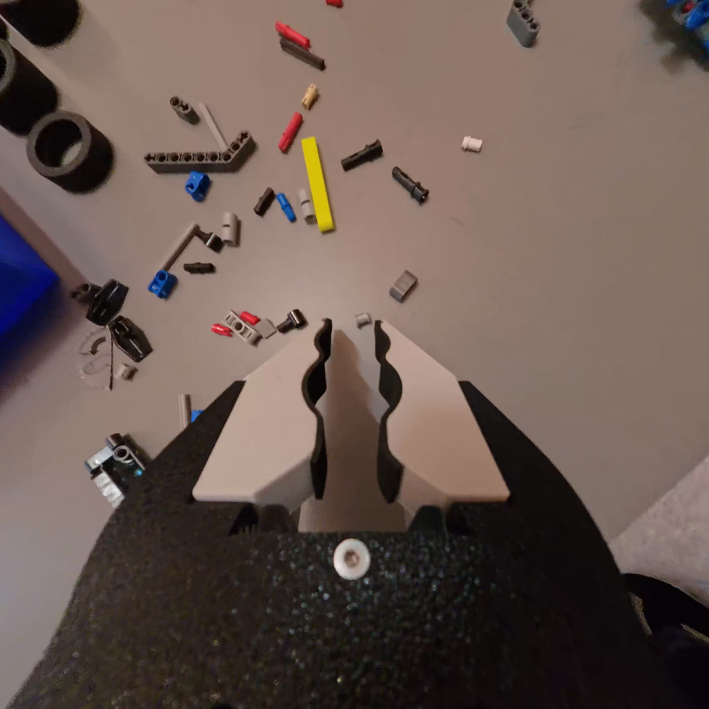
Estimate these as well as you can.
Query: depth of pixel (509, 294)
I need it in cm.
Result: 15.9cm
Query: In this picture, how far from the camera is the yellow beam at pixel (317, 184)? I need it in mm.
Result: 166mm
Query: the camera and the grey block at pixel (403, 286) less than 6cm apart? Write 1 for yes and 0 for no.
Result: 0
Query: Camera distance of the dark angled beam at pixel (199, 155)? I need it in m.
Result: 0.175m
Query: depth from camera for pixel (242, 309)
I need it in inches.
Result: 6.8in
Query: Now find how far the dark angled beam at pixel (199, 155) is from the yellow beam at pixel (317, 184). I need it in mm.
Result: 74mm
